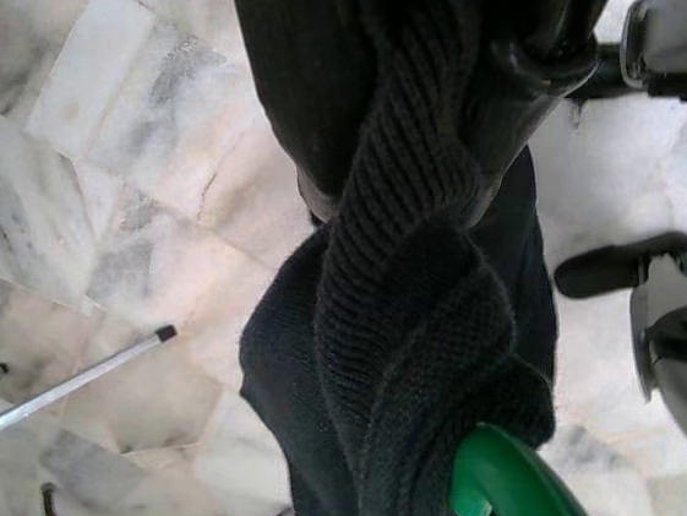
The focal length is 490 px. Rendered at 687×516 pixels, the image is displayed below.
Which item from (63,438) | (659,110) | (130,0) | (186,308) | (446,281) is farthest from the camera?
(63,438)

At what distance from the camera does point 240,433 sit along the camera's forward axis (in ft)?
3.00

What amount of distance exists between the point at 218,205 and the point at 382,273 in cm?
75.4

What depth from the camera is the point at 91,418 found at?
98.5 cm

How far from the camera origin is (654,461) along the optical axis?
73.8 centimetres

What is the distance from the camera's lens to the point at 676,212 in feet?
2.07

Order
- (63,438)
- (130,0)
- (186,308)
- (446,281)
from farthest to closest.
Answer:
(63,438) > (186,308) > (130,0) > (446,281)

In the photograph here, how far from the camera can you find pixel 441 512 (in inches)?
2.65

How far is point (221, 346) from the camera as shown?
0.87 metres

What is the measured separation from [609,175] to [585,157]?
4.0 cm

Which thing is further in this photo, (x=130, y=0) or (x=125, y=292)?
(x=125, y=292)

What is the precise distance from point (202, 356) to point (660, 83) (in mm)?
782

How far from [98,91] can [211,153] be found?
20.7 cm

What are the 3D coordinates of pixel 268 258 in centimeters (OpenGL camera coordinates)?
(-12.1, 0.0, -79.3)

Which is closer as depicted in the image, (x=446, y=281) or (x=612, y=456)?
(x=446, y=281)

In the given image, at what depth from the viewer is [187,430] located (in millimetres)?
941

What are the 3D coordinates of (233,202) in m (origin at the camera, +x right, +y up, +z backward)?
(-0.175, 0.088, -0.778)

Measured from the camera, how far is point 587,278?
655mm

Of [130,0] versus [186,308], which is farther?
[186,308]

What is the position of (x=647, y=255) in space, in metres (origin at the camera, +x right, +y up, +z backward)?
(0.397, 0.003, -0.621)

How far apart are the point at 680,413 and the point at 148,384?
0.86 m

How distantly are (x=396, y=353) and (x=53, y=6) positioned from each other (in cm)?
90.5

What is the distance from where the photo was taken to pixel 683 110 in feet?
1.95
